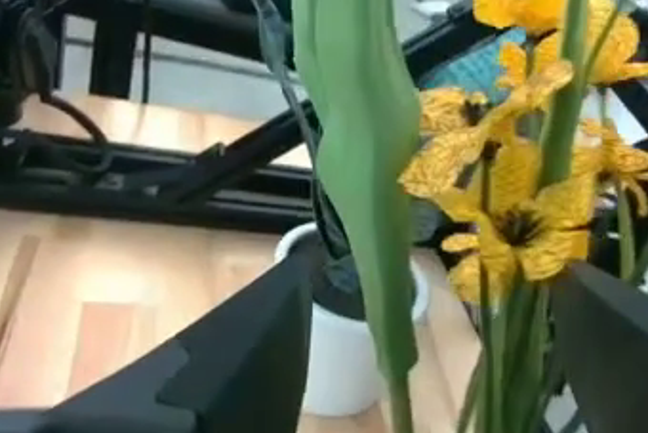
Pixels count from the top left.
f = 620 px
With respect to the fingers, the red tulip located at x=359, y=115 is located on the left.
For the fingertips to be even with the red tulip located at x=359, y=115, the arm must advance 20 mm.
